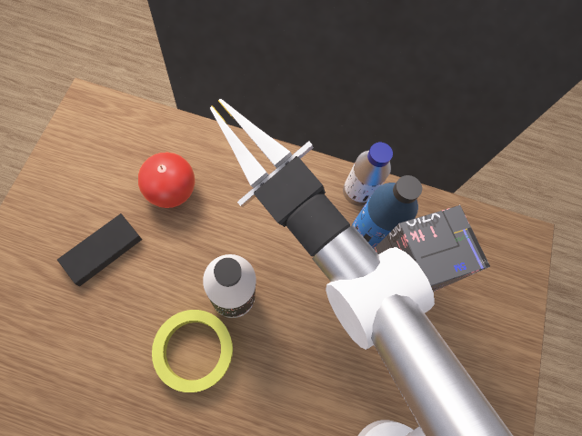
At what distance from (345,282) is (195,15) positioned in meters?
0.735

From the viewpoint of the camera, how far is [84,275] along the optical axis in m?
0.589

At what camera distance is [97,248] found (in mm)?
604

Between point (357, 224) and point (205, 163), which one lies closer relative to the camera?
point (357, 224)

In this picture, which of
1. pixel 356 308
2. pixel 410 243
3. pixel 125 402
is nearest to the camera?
pixel 356 308

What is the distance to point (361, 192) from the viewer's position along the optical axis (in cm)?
63.6

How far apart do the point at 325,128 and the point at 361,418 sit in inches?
29.79

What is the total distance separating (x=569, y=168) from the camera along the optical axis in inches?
66.26

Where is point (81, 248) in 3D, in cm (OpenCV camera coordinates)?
(-29.6, 4.3, 60.1)

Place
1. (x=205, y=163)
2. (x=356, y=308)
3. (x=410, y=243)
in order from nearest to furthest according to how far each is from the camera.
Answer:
1. (x=356, y=308)
2. (x=410, y=243)
3. (x=205, y=163)

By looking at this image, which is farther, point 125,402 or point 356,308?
point 125,402

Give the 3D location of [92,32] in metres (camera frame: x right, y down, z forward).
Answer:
(-0.798, -0.747, 1.710)

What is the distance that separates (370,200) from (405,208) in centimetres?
5.1

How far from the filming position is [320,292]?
0.632 m

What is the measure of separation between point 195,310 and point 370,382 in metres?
0.257

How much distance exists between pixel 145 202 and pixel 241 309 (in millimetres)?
237

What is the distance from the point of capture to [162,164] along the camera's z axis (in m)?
0.596

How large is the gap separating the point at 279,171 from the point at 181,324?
0.276 metres

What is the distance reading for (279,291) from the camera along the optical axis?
62.7cm

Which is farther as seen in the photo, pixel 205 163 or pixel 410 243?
pixel 205 163

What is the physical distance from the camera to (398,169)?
122.7 centimetres

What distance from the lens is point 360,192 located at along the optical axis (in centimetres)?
63.7

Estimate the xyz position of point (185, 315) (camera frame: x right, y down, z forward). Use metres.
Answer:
(-0.143, 0.132, 0.580)
